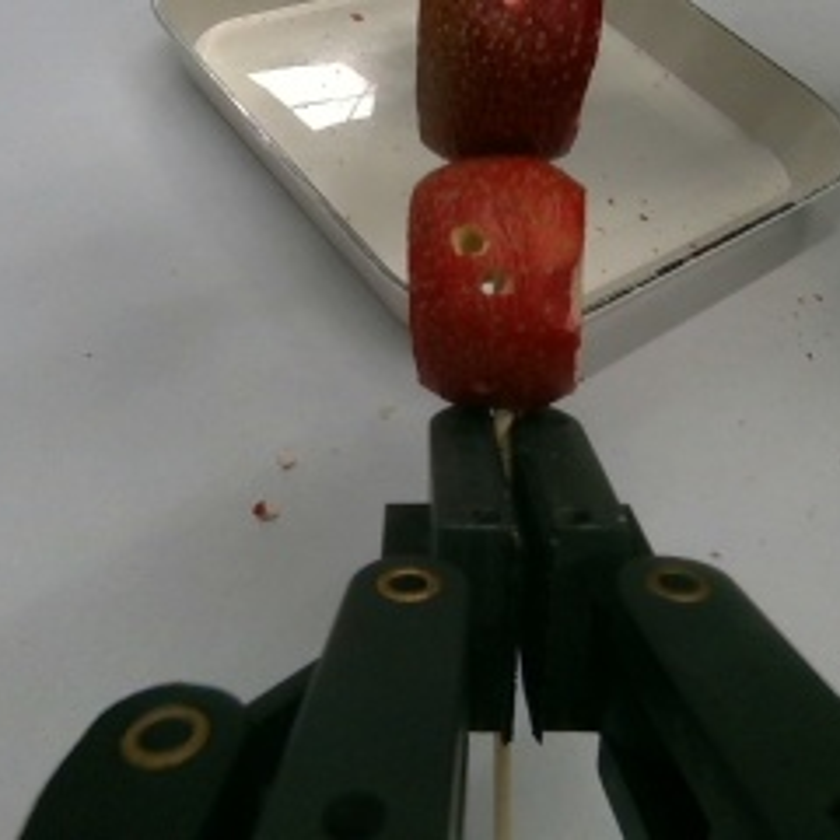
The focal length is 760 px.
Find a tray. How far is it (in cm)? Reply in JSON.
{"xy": [712, 148], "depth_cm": 21.8}
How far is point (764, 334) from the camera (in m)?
0.183
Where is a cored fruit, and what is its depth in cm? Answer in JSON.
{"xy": [495, 204], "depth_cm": 8.6}
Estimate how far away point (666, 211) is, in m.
0.198
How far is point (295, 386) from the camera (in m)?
0.153
